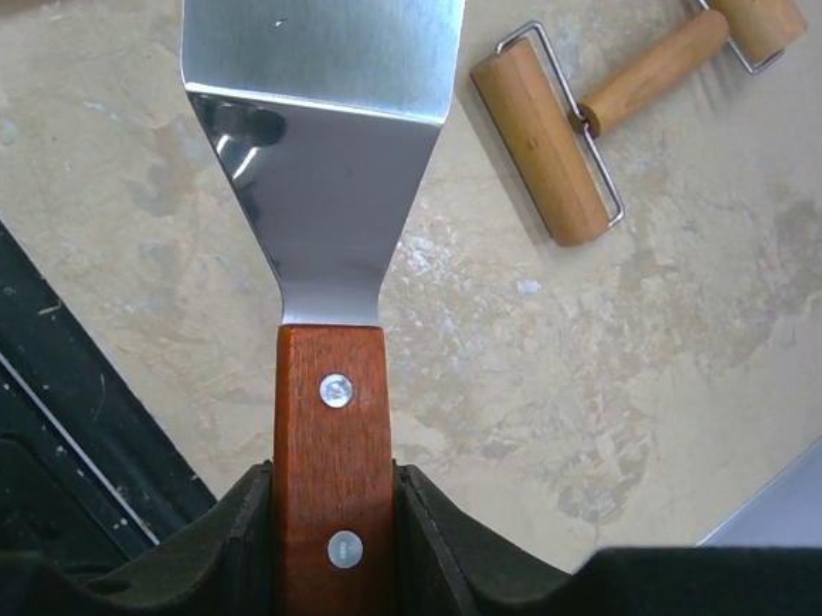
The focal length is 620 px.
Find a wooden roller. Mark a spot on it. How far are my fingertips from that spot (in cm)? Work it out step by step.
Where the fingertips would meet: at (336, 457), depth ≈ 14.8 cm
Wooden roller: at (510, 77), depth ≈ 28.8 cm
Ahead = object depth - fingertip depth = 28.8 - 14.8 = 14.0 cm
Right of the fingertips ≈ 8.0 cm
Down from the fingertips ≈ -15.4 cm
Total distance = √(ahead² + right² + down²) = √(14.0² + 8.0² + (-15.4)²) = 22.3 cm
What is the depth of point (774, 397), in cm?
43.4
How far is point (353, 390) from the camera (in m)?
0.125
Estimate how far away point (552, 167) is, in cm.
30.6
